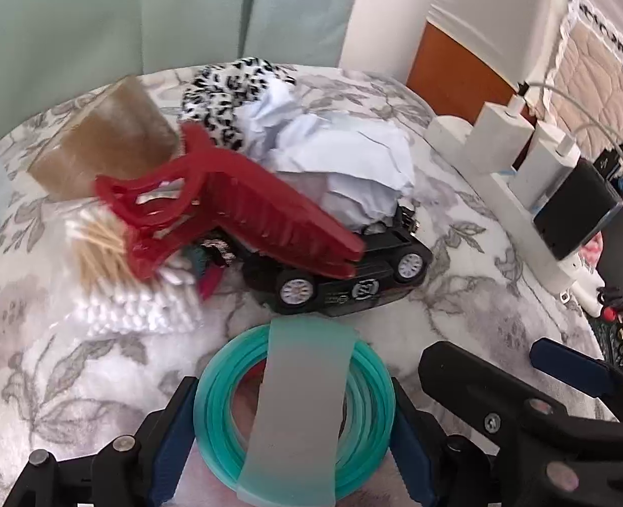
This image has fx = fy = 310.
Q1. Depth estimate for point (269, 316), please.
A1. Roughly 0.138 m

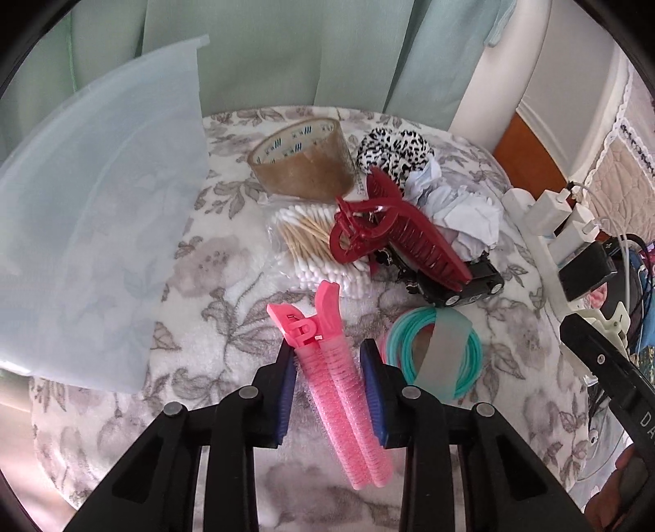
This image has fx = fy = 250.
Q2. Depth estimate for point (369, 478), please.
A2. Roughly 0.095 m

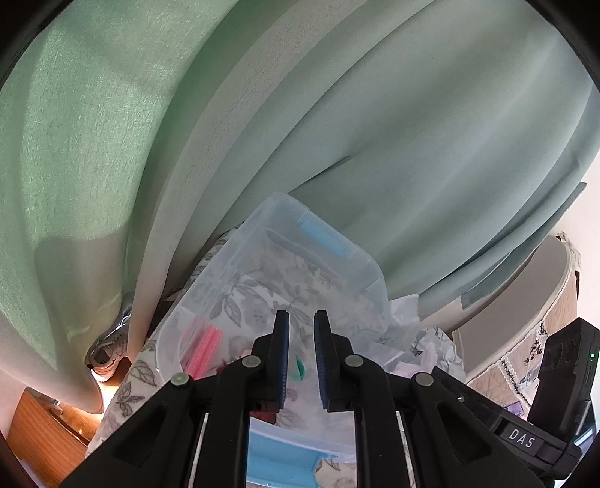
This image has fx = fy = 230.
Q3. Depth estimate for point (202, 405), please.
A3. Roughly 0.061 m

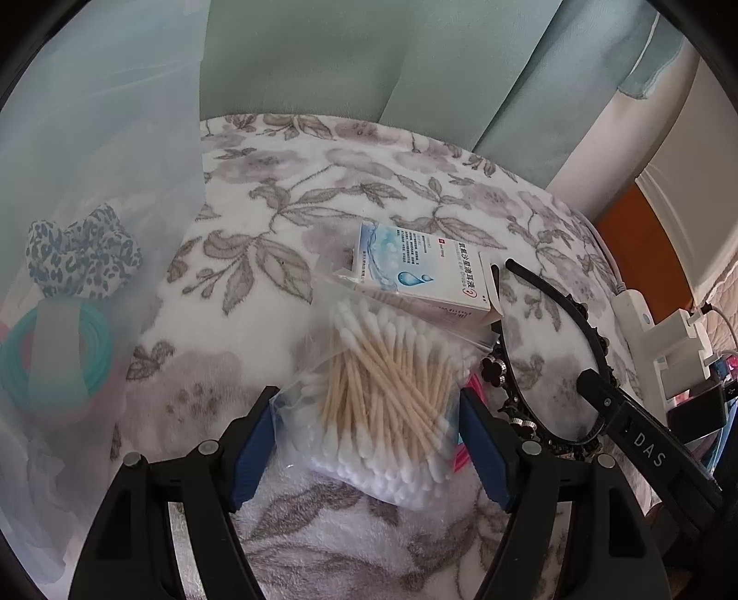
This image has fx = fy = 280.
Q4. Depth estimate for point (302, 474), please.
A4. Roughly 0.100 m

